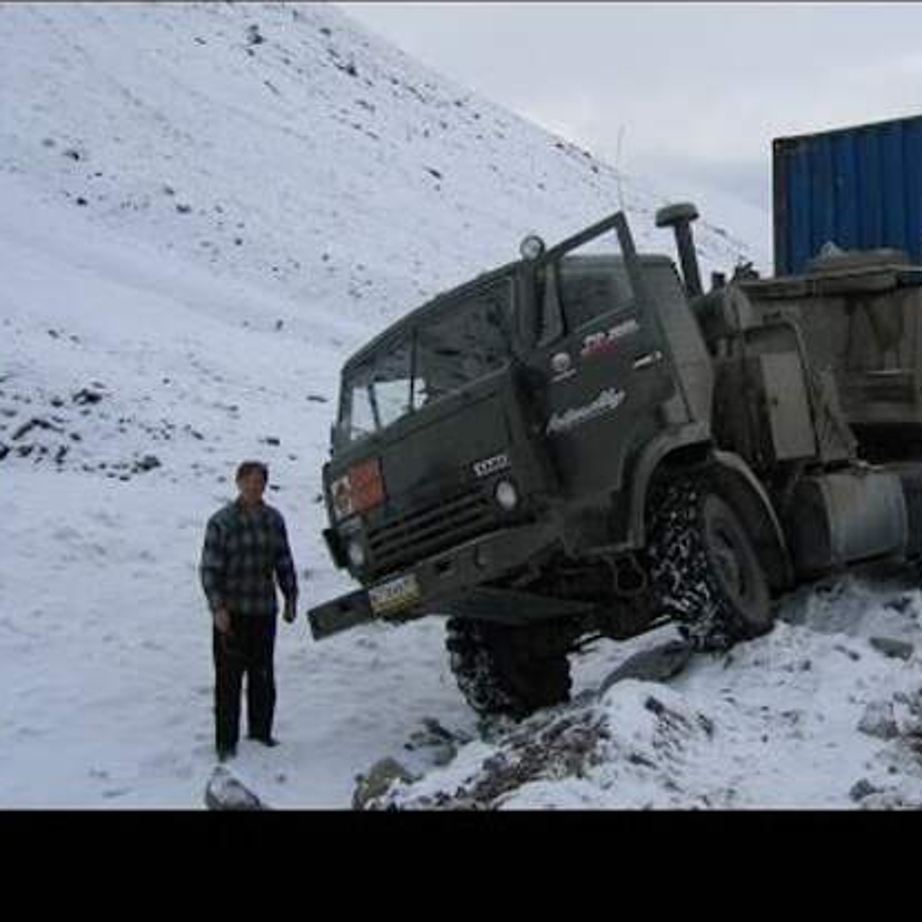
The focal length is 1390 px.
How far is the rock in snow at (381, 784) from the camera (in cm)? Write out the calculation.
Edges: (350, 806), (404, 765)
Actual span ≈ 30.6 cm
Span in pixels = √((404 - 350)² + (806 - 765)²) = 68 px
Depth = focal length · actual span / span in pixels = 1390 · 30.6 / 68 = 625.5 cm
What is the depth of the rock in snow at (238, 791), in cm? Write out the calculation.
Edges: (203, 803), (266, 803)
Actual span ≈ 29.3 cm
Span in pixels = 266 - 203 = 63 px
Depth = focal length · actual span / span in pixels = 1390 · 29.3 / 63 = 646.5 cm
